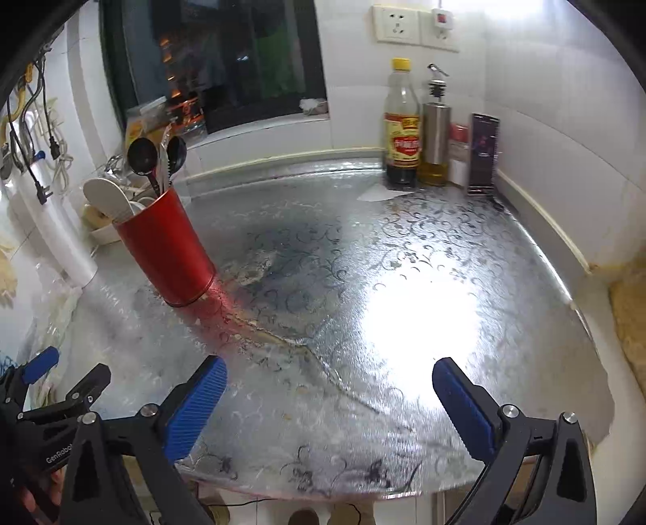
Which one is closer to the lens, the spot at column 477, row 424 or the spot at column 322, row 99, in this image? spot at column 477, row 424
How much is the distance from the spot at column 206, row 235 to the spot at column 477, row 424? Answer in inches. Just the number. 17.6
what is distance of the spot at column 451, row 232 to the camera
Answer in inches. Just the number. 13.4
Need the farther of the spot at column 206, row 235 and the spot at column 512, row 322 from the camera. spot at column 206, row 235
For this image, determine the depth of the spot at column 433, row 480. Answer in inches. Just the number. 5.5
How far is the spot at column 141, row 366 from me, looking through this camera? Answer in inches. Just the number. 9.2
